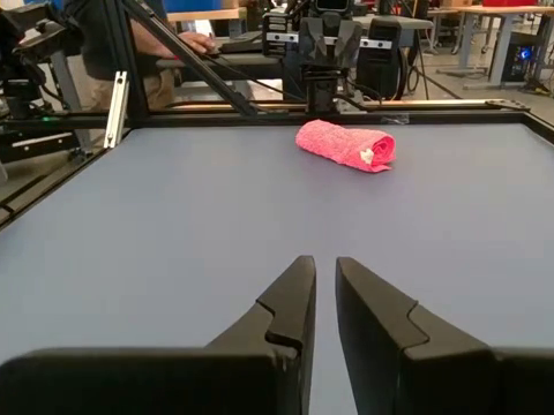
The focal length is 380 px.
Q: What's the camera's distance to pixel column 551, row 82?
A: 3721 mm
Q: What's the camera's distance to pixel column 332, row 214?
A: 440 mm
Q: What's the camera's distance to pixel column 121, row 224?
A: 451 mm
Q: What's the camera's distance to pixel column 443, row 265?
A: 345 mm
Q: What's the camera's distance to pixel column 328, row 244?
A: 386 mm
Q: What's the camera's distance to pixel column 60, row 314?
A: 318 mm
